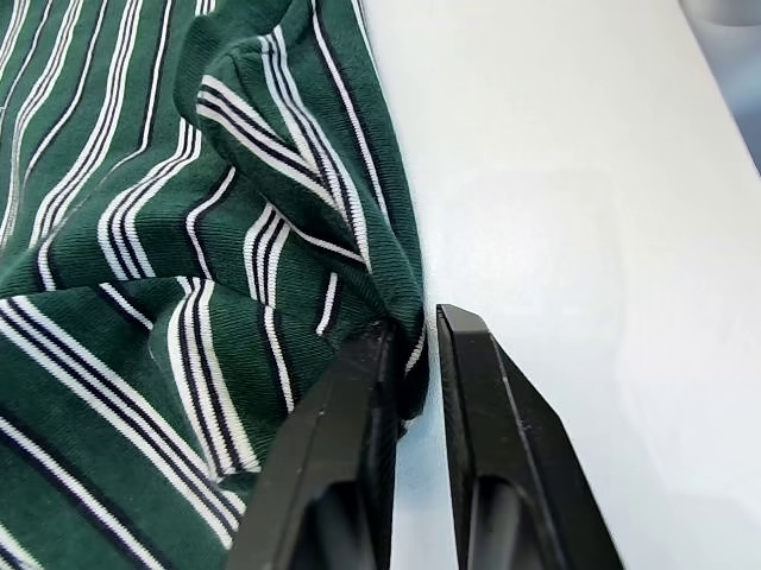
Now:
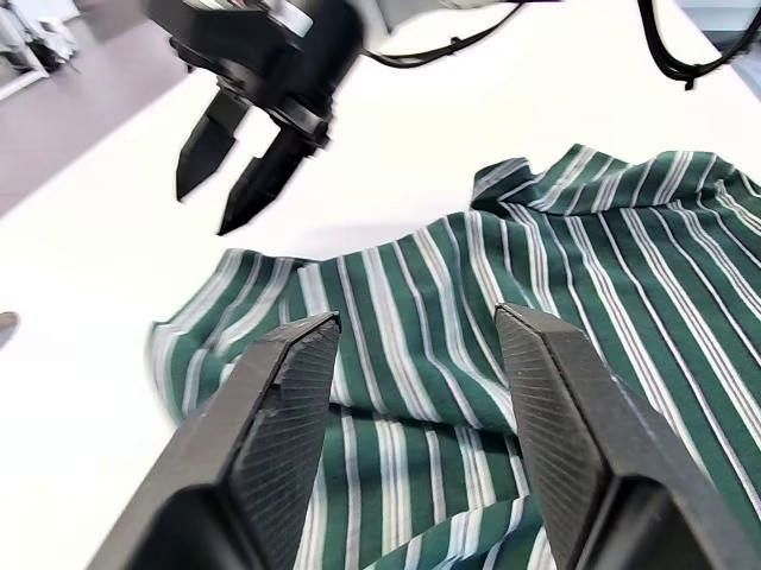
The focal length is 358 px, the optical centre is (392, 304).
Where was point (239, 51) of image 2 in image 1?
out of view
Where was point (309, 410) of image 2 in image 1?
on the gripper
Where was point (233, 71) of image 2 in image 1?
out of view
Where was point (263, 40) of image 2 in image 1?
out of view
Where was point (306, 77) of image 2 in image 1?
out of view
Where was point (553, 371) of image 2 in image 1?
on the gripper
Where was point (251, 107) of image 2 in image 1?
out of view
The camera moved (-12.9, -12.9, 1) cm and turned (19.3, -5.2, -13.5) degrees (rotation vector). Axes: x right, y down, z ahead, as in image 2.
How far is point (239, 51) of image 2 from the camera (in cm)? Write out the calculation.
Same point in image 1: out of view, so can't triangulate
Depth by eye ~ 18.2 cm
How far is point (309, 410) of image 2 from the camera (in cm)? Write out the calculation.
Same point in image 1: it moves with the camera, so can't triangulate
Depth by eye ~ 7.8 cm
